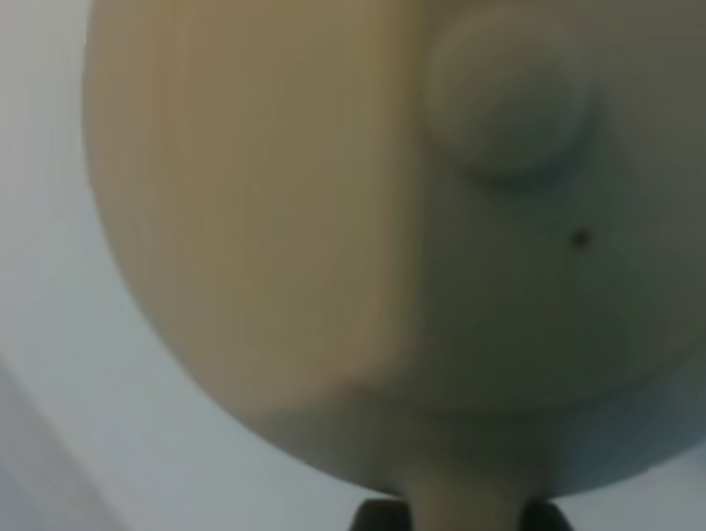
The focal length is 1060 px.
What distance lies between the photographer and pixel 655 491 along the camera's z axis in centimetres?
24.6

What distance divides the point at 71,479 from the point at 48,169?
0.143 metres

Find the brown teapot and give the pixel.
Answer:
[494, 164]

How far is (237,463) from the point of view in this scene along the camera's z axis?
13.89 inches

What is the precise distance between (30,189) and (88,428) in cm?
9.8

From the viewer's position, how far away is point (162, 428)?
0.373 m

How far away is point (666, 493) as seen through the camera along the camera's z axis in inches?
9.61

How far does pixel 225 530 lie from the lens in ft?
1.231

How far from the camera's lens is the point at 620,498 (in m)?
0.254

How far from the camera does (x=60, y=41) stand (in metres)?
0.311

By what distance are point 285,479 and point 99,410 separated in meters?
0.090

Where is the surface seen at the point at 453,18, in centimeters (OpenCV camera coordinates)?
(0.9, -2.1, 9.0)

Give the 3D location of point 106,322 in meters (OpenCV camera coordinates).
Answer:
(-0.082, 0.019, 0.365)

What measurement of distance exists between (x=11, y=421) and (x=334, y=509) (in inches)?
6.64

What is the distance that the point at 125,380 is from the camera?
37.4 centimetres
